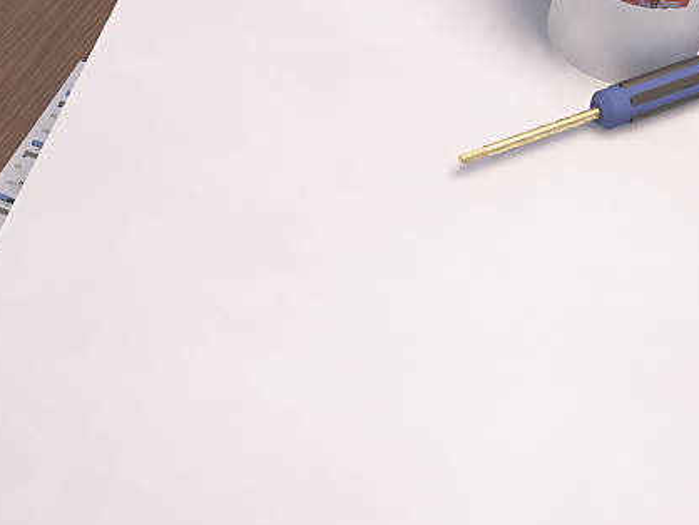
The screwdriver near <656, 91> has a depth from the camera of 39 cm.
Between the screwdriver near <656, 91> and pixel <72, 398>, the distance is 24 cm.
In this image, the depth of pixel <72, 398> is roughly 33 cm.
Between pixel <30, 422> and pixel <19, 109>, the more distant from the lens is pixel <19, 109>.
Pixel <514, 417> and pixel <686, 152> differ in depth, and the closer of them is pixel <514, 417>.
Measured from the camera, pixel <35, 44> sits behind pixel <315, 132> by 43 cm.
